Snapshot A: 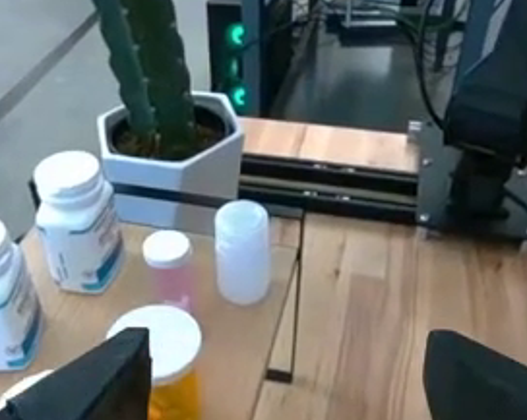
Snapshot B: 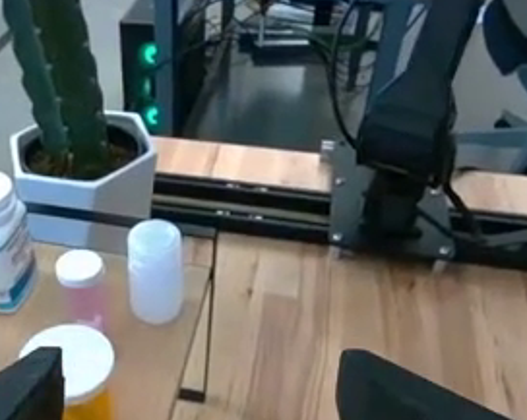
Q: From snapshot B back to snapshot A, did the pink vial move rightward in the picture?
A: yes
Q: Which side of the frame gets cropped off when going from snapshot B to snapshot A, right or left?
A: right
